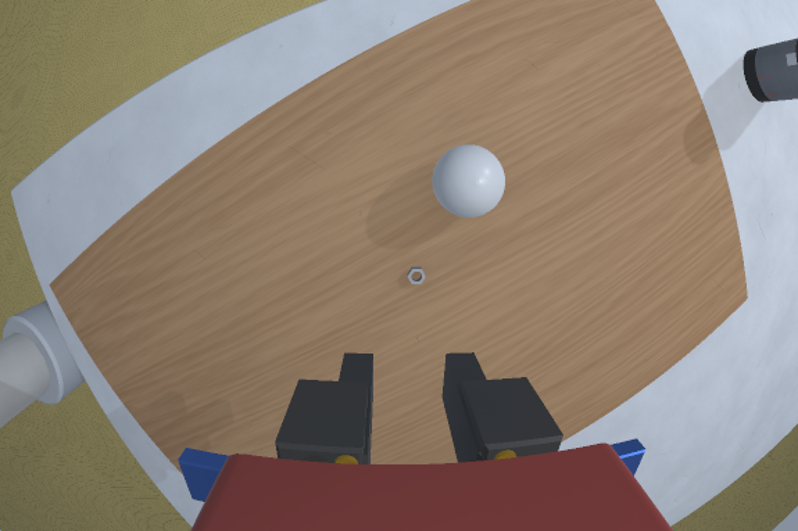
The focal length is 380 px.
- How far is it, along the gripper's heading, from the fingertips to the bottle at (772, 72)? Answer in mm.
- 72 mm
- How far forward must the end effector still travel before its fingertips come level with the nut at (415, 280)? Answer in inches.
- 3.9 in
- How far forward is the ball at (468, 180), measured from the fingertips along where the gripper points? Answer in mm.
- 64 mm
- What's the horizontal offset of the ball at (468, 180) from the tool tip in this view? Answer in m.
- 0.033 m right
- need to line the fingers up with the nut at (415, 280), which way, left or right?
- Right
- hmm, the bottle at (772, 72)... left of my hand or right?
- Right
